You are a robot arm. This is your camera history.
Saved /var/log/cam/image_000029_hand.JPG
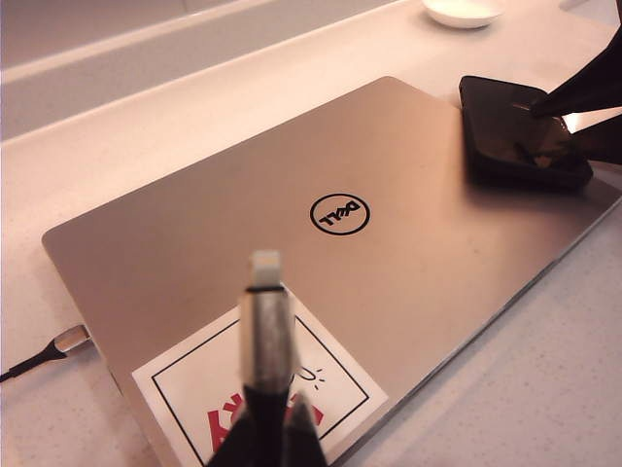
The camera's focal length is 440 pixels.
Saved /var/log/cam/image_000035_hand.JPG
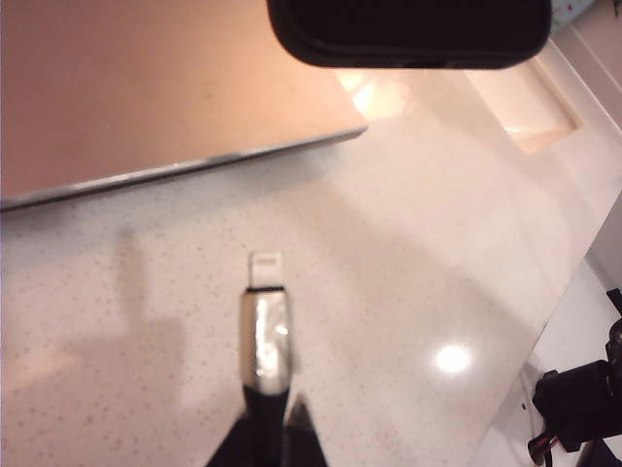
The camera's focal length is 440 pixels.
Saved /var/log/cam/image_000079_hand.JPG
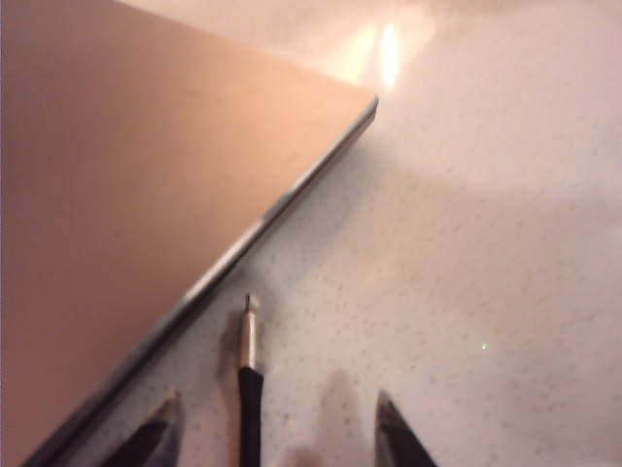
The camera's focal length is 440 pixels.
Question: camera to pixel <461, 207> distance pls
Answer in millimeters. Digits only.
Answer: 184

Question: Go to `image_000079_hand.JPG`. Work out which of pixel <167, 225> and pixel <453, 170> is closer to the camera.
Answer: pixel <167, 225>

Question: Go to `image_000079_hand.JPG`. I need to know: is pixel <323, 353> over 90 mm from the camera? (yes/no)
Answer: yes

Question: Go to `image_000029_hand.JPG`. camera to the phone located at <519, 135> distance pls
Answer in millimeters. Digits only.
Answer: 328

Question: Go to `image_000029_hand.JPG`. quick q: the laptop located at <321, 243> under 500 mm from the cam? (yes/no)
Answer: yes

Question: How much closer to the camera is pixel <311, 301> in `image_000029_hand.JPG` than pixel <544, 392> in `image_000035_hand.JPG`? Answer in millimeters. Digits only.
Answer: 151

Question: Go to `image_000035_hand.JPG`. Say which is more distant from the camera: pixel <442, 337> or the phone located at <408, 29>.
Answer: pixel <442, 337>

